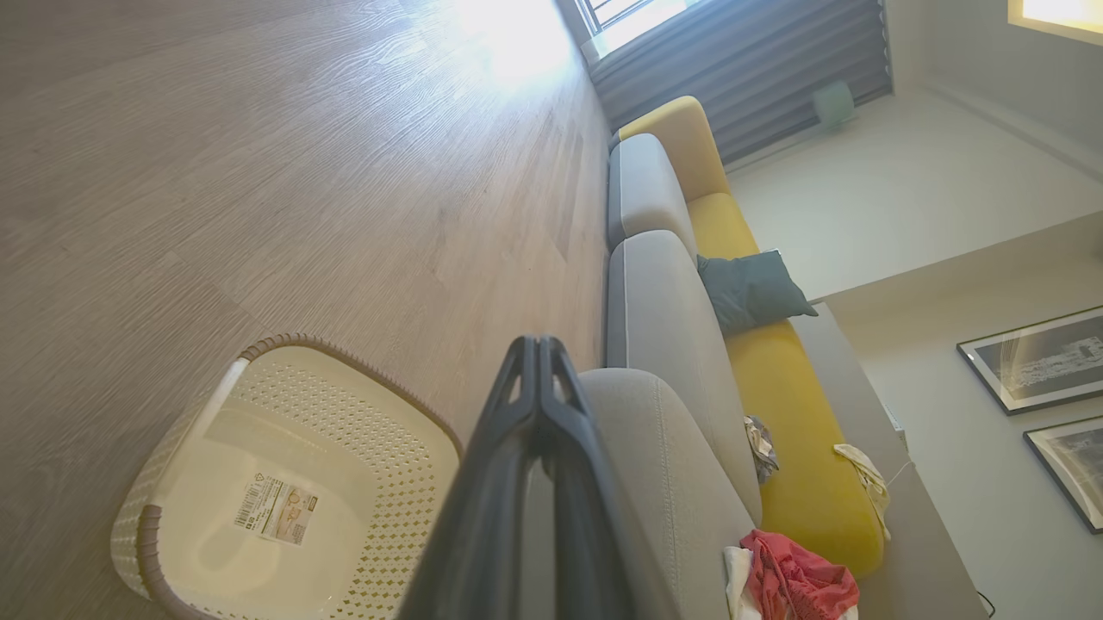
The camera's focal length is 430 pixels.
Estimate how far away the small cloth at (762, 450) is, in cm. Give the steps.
Real size ≈ 18.3 cm
Endpoints: (754, 416), (769, 475)
Apparent size = √((769 - 754)² + (475 - 416)²) = 61 px
Distance = focal length × real size / apparent size = 430 × 18.3 / 61 = 129.0 cm
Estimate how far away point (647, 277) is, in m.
1.596
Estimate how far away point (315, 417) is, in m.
0.479
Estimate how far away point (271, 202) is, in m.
0.563
